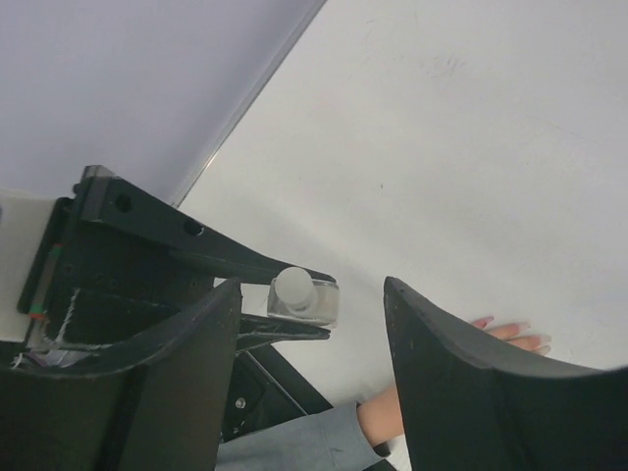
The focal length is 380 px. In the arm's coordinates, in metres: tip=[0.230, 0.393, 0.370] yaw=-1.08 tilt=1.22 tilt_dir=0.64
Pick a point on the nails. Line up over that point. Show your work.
Nails: pixel (521, 327)
Where the gripper would land: (427, 335)
Gap right in the image ≈ 0.103 m
Gap up in the image ≈ 0.006 m
Image right, in the arm's axes = (cos(yaw), sin(yaw)) = (cos(-1.08), sin(-1.08)) = (0.471, -0.882)
Image up, in the arm's axes = (-sin(yaw), cos(yaw)) = (0.882, 0.471)
Move = gap right * image right + gap up * image up = 0.103 * (0.471, -0.882) + 0.006 * (0.882, 0.471) = (0.054, -0.088) m
Target = tip + move = (0.230, 0.393) + (0.054, -0.088) = (0.284, 0.305) m
Length of the move = sqrt(0.054^2 + (-0.088)^2) = 0.103 m
Lined up to begin with (within 0.02 m)? 0.103 >= 0.02, so no
